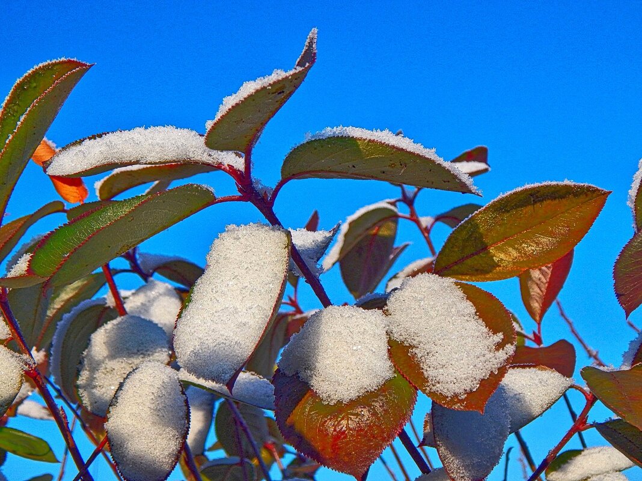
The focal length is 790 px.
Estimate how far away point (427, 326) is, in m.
0.263
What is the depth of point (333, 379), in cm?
26.2
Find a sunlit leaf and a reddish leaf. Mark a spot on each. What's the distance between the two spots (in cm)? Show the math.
Sunlit leaf: pixel (520, 231), depth ≈ 28.5 cm
Reddish leaf: pixel (544, 285), depth ≈ 40.0 cm
Offset in the image plane ≈ 4.9 cm
Depth offset = 40.0 - 28.5 = 11.5 cm
Straight-line distance = sqrt(offset in the image plane^2 + depth offset^2) = sqrt(4.9^2 + 11.5^2) = 12.5 cm
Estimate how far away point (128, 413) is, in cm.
30.8
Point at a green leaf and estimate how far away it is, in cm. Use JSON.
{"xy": [371, 160], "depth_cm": 26.1}
